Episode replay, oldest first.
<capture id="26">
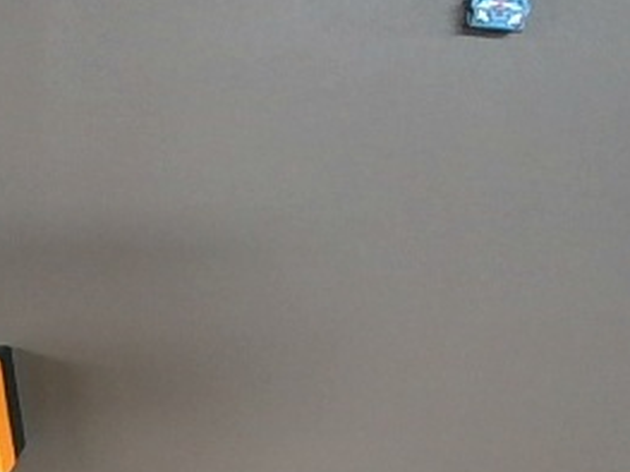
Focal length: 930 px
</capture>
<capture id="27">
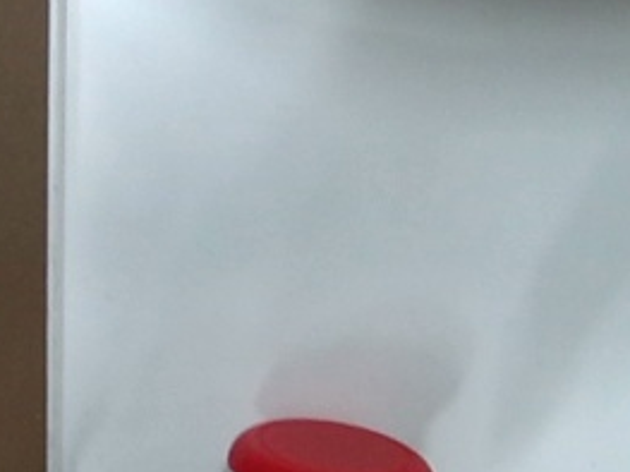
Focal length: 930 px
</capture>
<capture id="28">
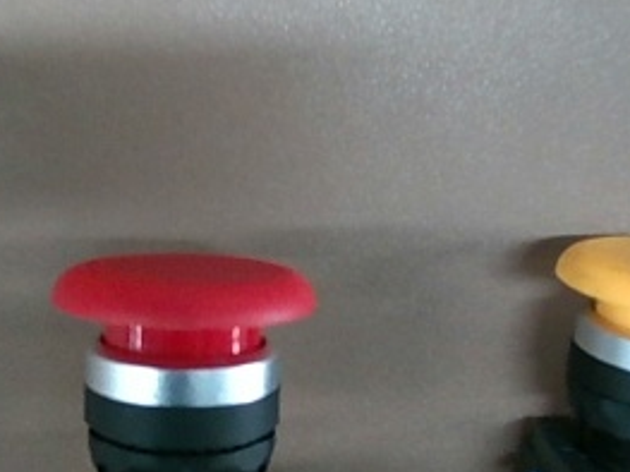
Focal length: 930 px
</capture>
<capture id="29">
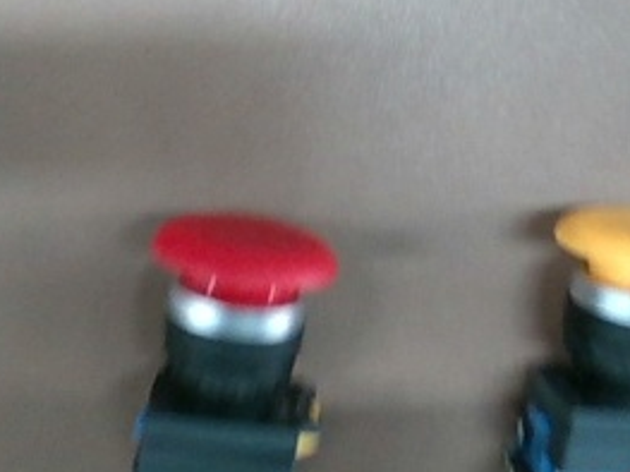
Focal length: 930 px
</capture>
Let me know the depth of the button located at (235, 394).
I'd estimate 19.1 cm.
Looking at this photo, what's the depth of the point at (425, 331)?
The camera is 21.9 cm from the point at (425, 331).
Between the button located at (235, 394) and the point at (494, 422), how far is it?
6.9 cm
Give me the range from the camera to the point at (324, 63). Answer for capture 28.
Roughly 17.2 cm from the viewpoint.
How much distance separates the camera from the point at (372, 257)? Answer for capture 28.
18.0 cm.
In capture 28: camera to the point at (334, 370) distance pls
Estimated at 18.3 cm.
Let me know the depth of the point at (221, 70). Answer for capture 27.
Looks like 18.4 cm.
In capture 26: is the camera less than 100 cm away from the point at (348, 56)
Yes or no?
Yes
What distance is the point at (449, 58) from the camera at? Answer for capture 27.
The point at (449, 58) sits about 19.1 cm away.
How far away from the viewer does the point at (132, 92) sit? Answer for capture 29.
Its depth is about 20.1 cm.
